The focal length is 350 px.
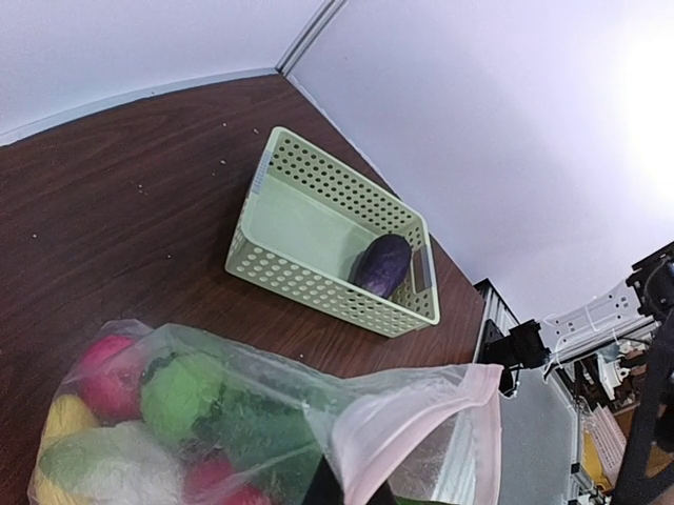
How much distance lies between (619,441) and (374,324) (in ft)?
4.135

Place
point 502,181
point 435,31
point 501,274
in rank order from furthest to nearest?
point 501,274 > point 502,181 > point 435,31

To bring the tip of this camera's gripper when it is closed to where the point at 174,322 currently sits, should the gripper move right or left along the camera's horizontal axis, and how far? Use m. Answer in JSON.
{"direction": "left", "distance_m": 0.175}

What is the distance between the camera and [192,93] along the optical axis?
50.3 centimetres

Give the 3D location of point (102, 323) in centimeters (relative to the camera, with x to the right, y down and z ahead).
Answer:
(-23.0, 5.7, 27.9)

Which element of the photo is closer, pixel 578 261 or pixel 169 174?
pixel 169 174

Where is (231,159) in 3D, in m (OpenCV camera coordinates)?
(-0.169, -0.154, 0.490)

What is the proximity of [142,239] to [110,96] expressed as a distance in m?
0.256

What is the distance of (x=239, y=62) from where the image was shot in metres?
0.612

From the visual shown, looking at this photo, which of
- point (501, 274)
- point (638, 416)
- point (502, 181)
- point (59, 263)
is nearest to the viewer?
point (638, 416)

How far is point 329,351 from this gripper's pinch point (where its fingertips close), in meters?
0.349

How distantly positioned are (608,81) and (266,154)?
636 mm

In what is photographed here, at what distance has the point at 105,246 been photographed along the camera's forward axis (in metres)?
0.313

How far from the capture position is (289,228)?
0.494 m

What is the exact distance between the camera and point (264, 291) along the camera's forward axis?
42.0cm

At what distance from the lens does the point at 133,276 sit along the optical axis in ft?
1.053

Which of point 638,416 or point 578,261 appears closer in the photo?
point 638,416

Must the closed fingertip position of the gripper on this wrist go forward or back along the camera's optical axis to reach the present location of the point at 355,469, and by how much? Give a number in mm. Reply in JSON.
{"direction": "back", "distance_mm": 20}

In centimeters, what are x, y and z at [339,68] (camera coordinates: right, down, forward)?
(-1.3, -43.2, 70.7)

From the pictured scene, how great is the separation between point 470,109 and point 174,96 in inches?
21.65

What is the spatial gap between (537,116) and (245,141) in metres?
0.547

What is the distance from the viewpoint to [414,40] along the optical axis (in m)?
0.612

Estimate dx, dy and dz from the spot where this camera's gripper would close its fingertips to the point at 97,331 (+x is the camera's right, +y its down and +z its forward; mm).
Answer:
(-233, 11, 179)

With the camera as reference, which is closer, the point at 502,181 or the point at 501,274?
the point at 502,181

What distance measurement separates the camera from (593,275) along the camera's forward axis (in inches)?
26.83

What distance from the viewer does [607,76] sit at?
480 millimetres

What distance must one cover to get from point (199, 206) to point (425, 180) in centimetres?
50.9
